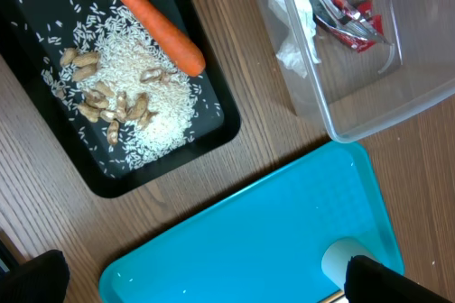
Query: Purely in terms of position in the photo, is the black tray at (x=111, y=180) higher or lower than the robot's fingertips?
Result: higher
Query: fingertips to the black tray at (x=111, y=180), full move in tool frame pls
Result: 4.6 in to the left, 4.2 in down, 9.5 in forward
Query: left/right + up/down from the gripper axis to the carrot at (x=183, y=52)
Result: 1.0 in to the left, 1.6 in up
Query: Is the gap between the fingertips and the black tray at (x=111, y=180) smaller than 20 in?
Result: yes
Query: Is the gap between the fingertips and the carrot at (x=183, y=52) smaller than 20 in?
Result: yes
